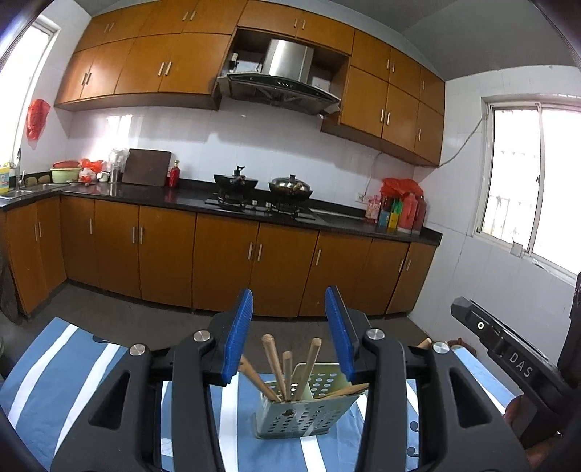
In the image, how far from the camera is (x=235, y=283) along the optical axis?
1.373 metres

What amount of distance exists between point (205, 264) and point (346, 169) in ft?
4.644

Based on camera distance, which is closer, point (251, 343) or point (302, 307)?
point (251, 343)

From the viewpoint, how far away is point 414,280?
1.712 m

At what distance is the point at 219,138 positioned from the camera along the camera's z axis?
1.607m

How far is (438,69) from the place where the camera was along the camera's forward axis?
135.2cm

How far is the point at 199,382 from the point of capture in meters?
0.056

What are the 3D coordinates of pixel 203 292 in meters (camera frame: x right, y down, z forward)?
(-0.555, 0.364, 1.342)

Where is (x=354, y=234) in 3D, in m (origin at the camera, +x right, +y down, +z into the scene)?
(0.430, -0.009, 1.452)

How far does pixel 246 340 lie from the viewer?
1272 millimetres

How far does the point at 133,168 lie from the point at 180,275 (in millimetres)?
997

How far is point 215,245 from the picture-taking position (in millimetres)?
1274

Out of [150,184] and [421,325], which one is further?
[421,325]

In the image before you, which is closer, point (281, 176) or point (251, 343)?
point (251, 343)

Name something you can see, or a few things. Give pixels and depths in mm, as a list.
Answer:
- dark counter (189, 203): 1221 mm
- pale green perforated utensil holder (301, 411): 221 mm
- stove (254, 207): 1413 mm

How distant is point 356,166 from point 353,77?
81.5cm

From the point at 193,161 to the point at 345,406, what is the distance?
71.31 inches

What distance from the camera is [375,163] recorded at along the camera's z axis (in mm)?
1942
